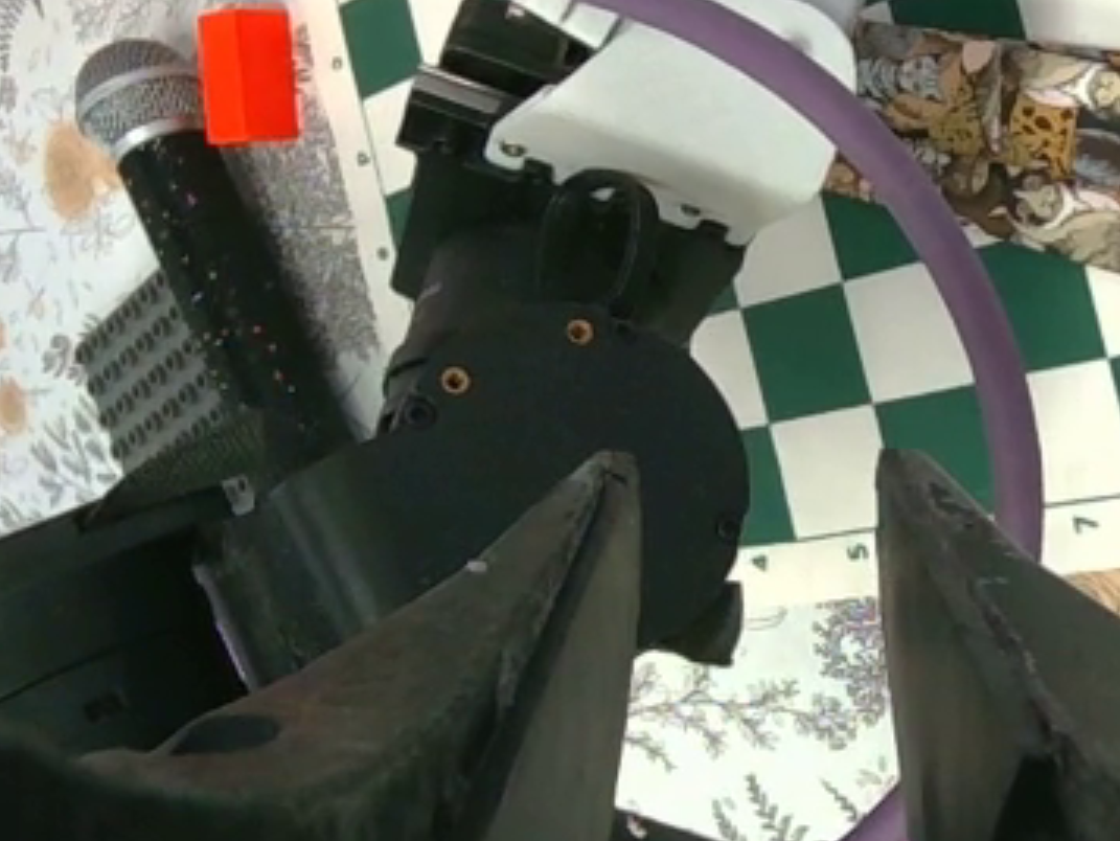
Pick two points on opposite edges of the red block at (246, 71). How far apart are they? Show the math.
Physical span: about 5.0 cm
Opposite edges: (240, 11), (254, 142)
Span in pixels = sqrt((254 - 240)^2 + (142 - 11)^2) = 132 px
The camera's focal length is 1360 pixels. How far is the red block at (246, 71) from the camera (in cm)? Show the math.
Depth = focal length * physical span / span in pixels = 1360 * 5.0 / 132 = 51.5 cm
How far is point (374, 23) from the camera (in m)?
0.501
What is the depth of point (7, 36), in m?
0.647
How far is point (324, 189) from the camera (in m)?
0.529
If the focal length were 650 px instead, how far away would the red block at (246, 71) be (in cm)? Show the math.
Depth = focal length * physical span / span in pixels = 650 * 5.0 / 132 = 24.6 cm
